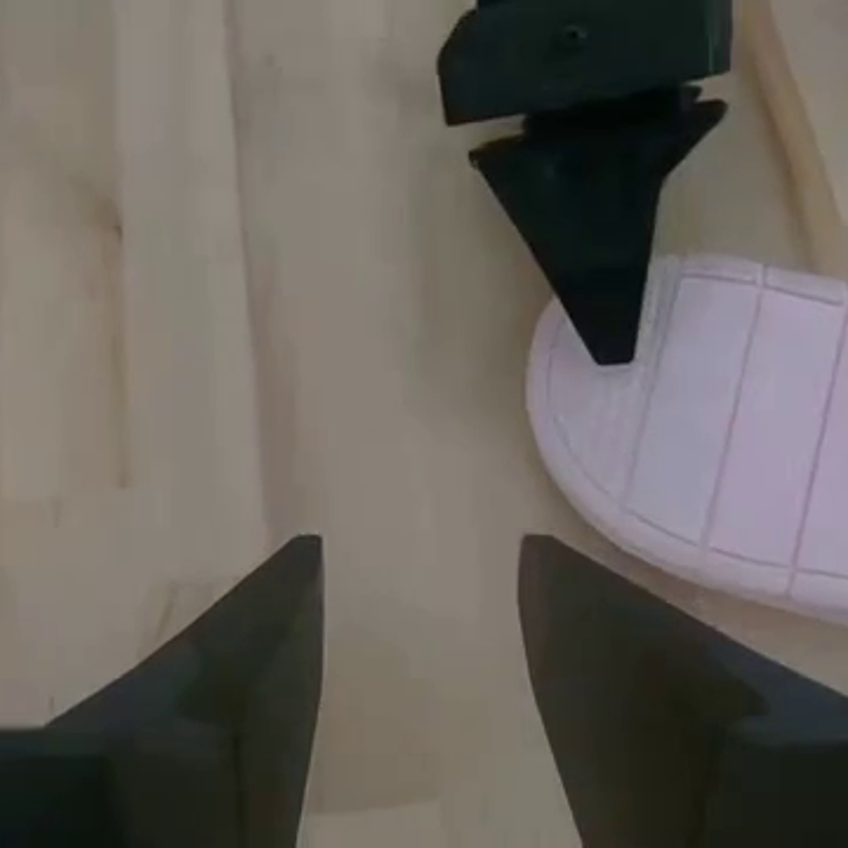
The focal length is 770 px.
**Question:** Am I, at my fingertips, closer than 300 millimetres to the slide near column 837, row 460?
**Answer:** Yes

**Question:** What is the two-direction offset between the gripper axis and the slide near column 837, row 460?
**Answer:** Right 127 millimetres, down 29 millimetres

